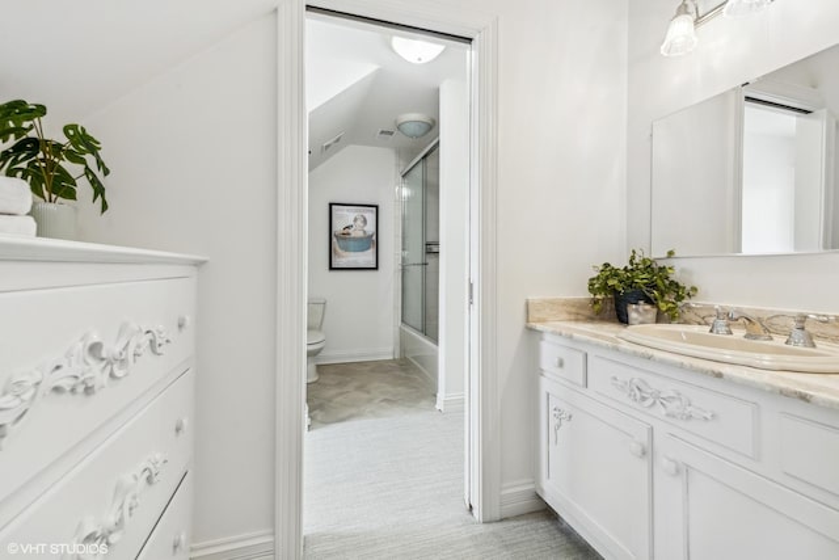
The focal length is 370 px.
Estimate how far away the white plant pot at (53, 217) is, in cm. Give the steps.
Edge pixels: (30, 214), (77, 214)
Real size ≈ 11.2 cm
Size in pixels = 77 − 30 = 47 px
Depth = focal length × real size / size in pixels = 370 × 11.2 / 47 = 88.2 cm
